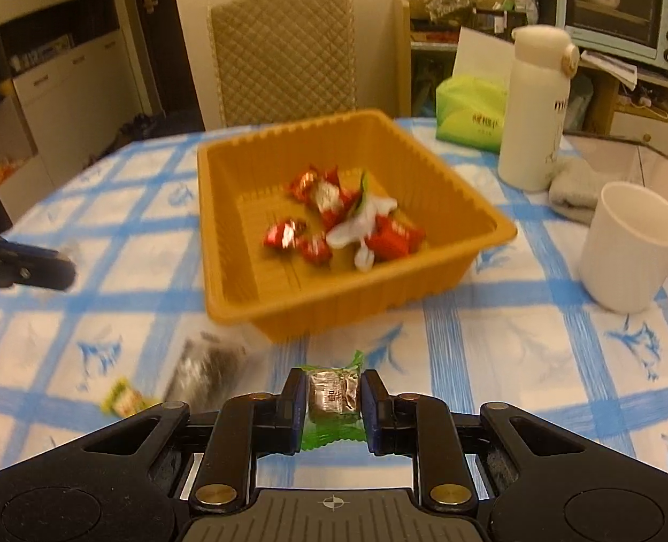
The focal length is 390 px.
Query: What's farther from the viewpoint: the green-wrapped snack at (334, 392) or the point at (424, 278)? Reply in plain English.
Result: Measured from the camera, the farther of the green-wrapped snack at (334, 392) and the point at (424, 278) is the point at (424, 278).
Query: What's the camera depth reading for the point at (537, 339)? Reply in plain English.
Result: The camera is separated from the point at (537, 339) by 274 millimeters.
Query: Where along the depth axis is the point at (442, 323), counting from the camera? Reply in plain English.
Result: Seen from the camera, the point at (442, 323) lies at a depth of 296 millimeters.
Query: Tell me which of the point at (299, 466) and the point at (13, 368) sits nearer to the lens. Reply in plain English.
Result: Looking at the point at (299, 466) and the point at (13, 368), what sits nearer the lens is the point at (299, 466).
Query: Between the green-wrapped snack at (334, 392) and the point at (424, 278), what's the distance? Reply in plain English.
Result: The straight-line distance between the green-wrapped snack at (334, 392) and the point at (424, 278) is 175 millimeters.
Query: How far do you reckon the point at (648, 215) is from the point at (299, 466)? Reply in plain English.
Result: Between the point at (648, 215) and the point at (299, 466), the distance is 344 millimeters.
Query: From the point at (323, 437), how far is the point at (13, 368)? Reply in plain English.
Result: The 3D distance between the point at (323, 437) and the point at (13, 368) comes to 351 millimeters.
